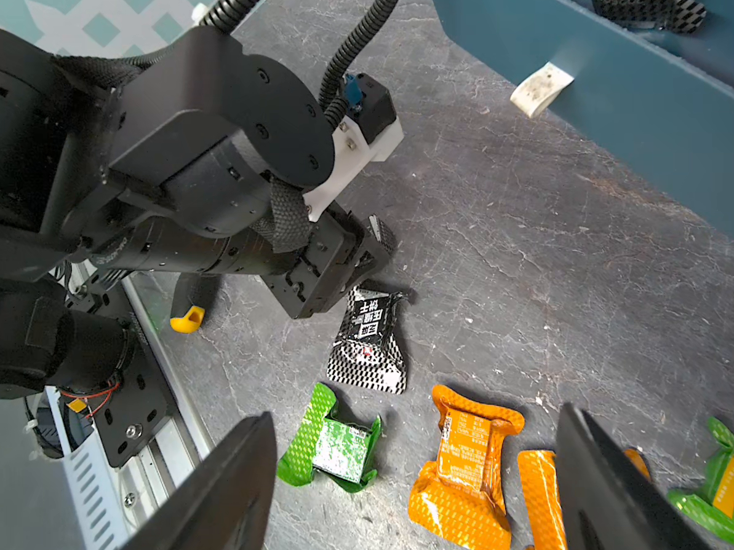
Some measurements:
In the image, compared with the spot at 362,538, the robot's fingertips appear higher.
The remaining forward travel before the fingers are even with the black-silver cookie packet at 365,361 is 18.9 centimeters.
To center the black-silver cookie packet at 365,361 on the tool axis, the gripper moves 3.6 centimeters left and 16.1 centimeters down.
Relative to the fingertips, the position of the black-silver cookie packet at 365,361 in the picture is higher.
